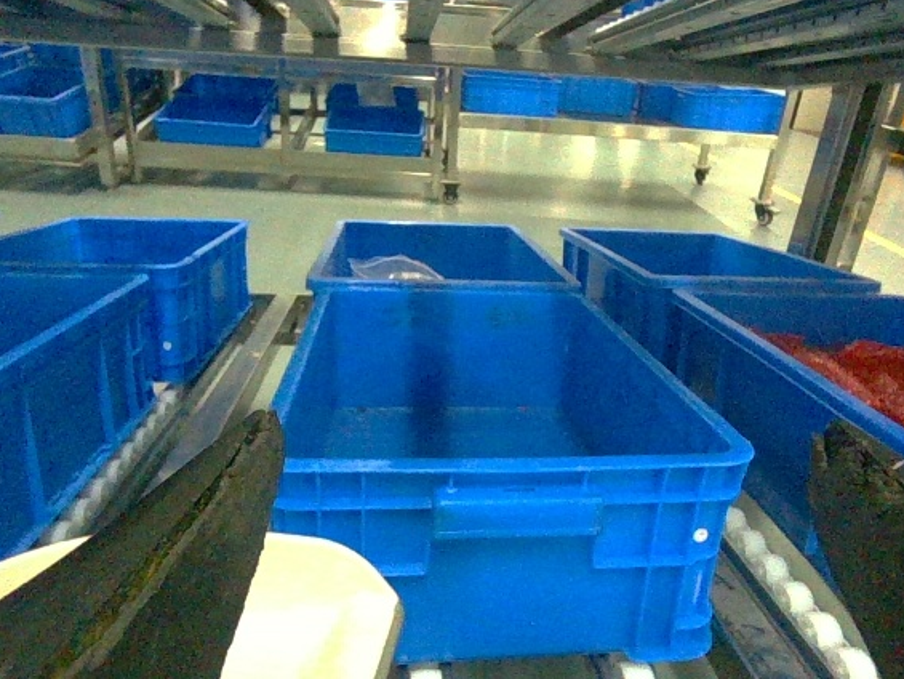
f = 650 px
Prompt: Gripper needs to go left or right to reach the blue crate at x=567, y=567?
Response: Right.

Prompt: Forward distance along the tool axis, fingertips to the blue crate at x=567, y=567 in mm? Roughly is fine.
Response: 205 millimetres.

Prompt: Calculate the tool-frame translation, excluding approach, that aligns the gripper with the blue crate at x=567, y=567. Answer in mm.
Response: 53 millimetres to the right, 291 millimetres down.

